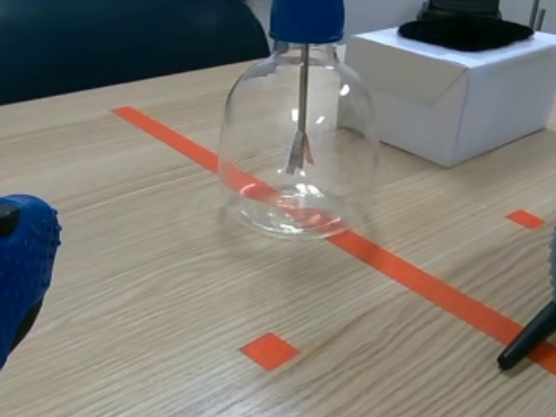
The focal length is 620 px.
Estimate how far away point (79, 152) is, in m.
0.459
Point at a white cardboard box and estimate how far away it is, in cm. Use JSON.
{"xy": [450, 104], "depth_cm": 43.8}
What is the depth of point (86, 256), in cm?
33.6
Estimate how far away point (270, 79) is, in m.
0.336
